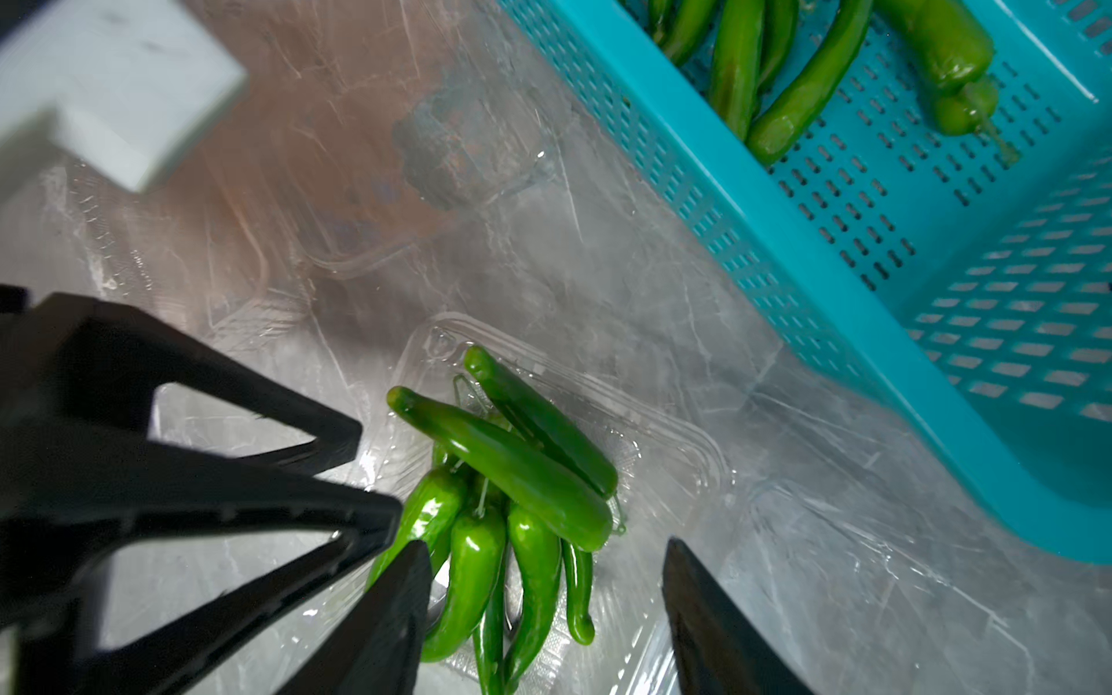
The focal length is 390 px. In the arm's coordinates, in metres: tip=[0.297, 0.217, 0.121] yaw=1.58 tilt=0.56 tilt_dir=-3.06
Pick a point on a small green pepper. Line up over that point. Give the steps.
Small green pepper: at (538, 483)
Spot straight below the gripper: (553, 496)
Gap right in the picture ≈ -0.005 m
Gap up in the picture ≈ 0.005 m
Picture right, in the arm's axes = (cos(yaw), sin(yaw)) = (cos(1.58), sin(1.58)) = (-0.009, 1.000)
Picture up, in the arm's axes = (-sin(yaw), cos(yaw)) = (-1.000, -0.009)
Move = gap right * picture right + gap up * picture up = -0.005 * (-0.009, 1.000) + 0.005 * (-1.000, -0.009) = (-0.005, -0.005) m
Target = tip + move = (0.297, 0.217) + (-0.005, -0.005) = (0.292, 0.212) m
Distance to move = sqrt((-0.005)^2 + (-0.005)^2) = 0.007 m
Lined up before the move (within 0.02 m)? 0.007 < 0.02, so yes
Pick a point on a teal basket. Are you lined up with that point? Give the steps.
Teal basket: at (924, 264)
Spot straight below the gripper: (553, 496)
Gap right in the picture ≈ 0.185 m
Gap up in the picture ≈ 0.096 m
Picture right, in the arm's axes = (cos(yaw), sin(yaw)) = (cos(1.58), sin(1.58)) = (-0.009, 1.000)
Picture up, in the arm's axes = (-sin(yaw), cos(yaw)) = (-1.000, -0.009)
Move = gap right * picture right + gap up * picture up = 0.185 * (-0.009, 1.000) + 0.096 * (-1.000, -0.009) = (-0.098, 0.184) m
Target = tip + move = (0.297, 0.217) + (-0.098, 0.184) = (0.199, 0.401) m
Distance to move = sqrt((-0.098)^2 + 0.184^2) = 0.208 m
Lined up (within 0.02 m)? 0.208 >= 0.02, so no
